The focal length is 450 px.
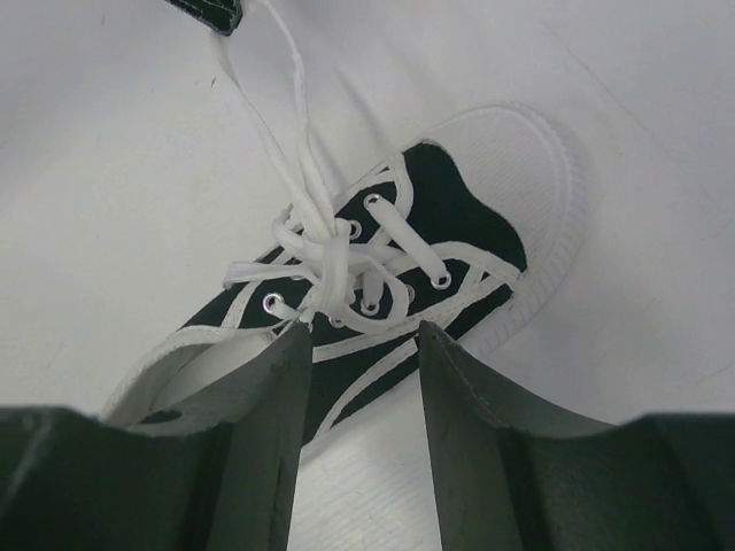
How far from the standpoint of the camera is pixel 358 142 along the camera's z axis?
251 millimetres

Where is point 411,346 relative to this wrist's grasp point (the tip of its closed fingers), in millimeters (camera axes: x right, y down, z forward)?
(18, 8, 27)

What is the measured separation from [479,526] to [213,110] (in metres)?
0.288

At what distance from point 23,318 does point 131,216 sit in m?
0.107

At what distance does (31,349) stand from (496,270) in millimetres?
305

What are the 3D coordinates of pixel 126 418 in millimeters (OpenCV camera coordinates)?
(-102, 58, 187)

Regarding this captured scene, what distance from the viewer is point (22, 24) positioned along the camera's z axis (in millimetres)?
368

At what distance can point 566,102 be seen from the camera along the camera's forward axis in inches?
8.70

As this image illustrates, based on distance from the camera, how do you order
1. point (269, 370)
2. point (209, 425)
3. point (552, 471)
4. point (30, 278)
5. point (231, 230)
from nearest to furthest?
point (552, 471) < point (209, 425) < point (269, 370) < point (231, 230) < point (30, 278)

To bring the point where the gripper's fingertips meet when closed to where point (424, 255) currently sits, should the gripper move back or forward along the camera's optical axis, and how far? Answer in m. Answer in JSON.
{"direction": "forward", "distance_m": 0.028}

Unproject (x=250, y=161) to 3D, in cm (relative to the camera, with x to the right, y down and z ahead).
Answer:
(-7.2, -7.3, 27.1)

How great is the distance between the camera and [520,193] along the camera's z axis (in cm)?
18.1

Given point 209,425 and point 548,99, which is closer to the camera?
point 209,425

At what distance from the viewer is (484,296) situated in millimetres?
176

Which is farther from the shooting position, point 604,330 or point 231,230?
point 231,230

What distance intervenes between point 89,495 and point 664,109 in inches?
9.98

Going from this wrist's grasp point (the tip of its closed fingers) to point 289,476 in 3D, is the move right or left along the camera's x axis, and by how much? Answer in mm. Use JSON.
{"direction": "left", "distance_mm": 18}

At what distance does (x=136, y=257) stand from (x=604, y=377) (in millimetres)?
273

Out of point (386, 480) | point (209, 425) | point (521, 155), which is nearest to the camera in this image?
point (209, 425)

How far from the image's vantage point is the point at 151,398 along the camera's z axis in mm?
203

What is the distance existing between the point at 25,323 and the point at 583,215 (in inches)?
13.73

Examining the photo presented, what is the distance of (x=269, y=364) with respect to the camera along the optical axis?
0.104 m

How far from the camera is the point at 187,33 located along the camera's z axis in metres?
0.309

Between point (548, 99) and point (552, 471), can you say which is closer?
point (552, 471)

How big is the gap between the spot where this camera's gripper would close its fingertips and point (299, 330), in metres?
0.024

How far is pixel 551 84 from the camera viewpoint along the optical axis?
225mm

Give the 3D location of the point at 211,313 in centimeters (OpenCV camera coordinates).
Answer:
(-6.1, 1.3, 17.5)
